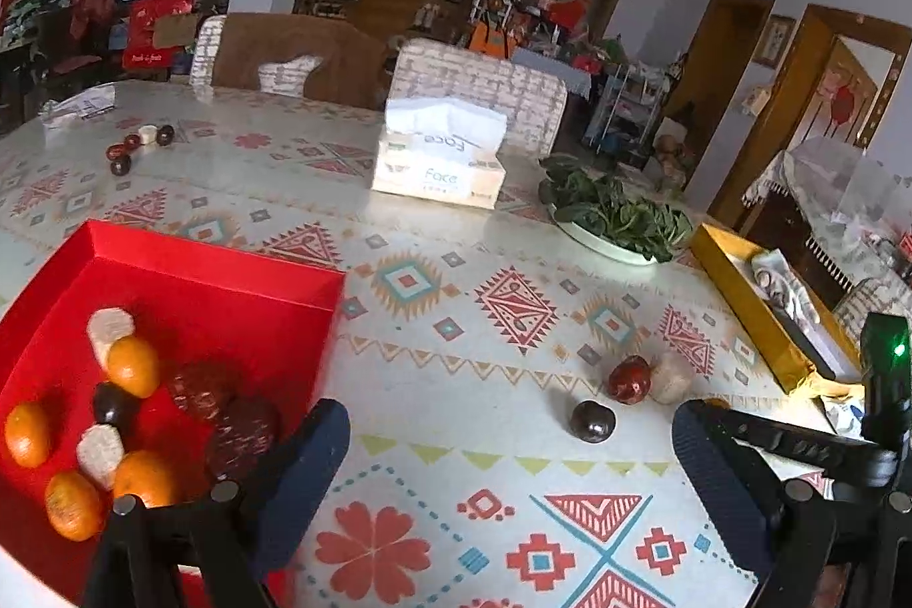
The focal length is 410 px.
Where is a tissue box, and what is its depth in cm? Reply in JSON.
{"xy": [441, 163], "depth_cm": 40.3}
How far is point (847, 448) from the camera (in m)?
0.14
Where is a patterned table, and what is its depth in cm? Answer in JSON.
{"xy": [448, 210], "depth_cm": 42.7}
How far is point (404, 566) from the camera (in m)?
0.15
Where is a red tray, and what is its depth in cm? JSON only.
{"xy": [201, 270], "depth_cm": 22.1}
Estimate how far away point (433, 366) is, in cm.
25.9
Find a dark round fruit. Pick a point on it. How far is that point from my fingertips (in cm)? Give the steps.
Where the fingertips would meet: at (511, 392), depth ≈ 13.1 cm
Dark round fruit: at (593, 421), depth ≈ 24.0 cm
Ahead = object depth − fingertip depth = 24.0 − 13.1 = 10.9 cm
Right of the fingertips ≈ 5.0 cm
Down from the fingertips ≈ 4.9 cm
Total distance = √(ahead² + right² + down²) = √(10.9² + 5.0² + 4.9²) = 13.0 cm
